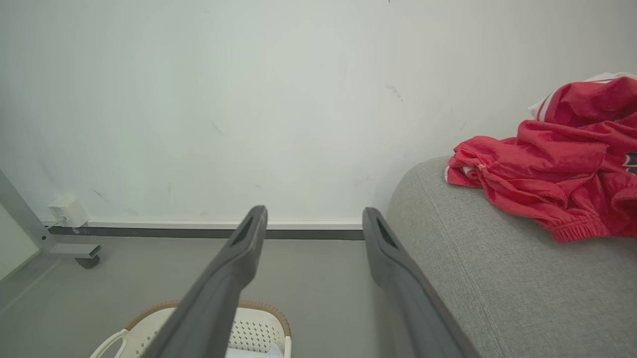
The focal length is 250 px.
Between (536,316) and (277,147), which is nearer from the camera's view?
(536,316)

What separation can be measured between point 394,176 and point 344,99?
0.236 meters

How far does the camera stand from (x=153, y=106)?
1.937 ft

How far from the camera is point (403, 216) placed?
1.332 feet

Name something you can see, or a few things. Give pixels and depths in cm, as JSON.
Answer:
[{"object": "clothing", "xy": [557, 174], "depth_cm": 24.6}, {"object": "seat", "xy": [477, 268], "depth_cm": 24.4}]

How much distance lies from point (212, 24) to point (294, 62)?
0.597ft

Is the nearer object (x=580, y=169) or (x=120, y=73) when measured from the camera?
(x=580, y=169)

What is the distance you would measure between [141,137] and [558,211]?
843 mm

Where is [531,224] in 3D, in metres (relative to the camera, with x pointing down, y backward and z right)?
(0.029, -0.254, 0.237)

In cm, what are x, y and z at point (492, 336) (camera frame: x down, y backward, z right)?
(11.9, -19.8, 15.2)

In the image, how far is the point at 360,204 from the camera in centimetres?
69.2

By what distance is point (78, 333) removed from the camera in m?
0.563

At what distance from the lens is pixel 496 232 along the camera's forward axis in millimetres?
264

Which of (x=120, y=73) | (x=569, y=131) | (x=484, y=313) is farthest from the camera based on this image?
(x=120, y=73)

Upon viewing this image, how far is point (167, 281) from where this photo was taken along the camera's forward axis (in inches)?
26.91

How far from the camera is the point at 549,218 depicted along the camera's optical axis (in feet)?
0.727

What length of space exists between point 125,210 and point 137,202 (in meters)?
0.072

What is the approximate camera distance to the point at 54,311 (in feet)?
2.024
